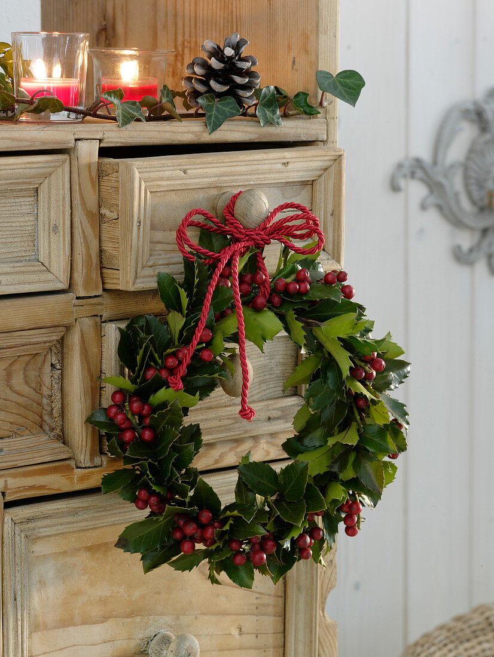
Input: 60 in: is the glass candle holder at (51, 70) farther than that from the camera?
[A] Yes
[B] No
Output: [B] No
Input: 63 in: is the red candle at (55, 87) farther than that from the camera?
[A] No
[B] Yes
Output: [A] No
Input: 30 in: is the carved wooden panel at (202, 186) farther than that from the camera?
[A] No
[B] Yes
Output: [B] Yes
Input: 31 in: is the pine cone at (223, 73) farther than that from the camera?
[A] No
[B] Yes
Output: [B] Yes
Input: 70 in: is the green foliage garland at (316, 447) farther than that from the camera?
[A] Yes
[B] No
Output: [B] No
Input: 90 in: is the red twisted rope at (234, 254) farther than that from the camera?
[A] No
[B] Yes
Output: [A] No
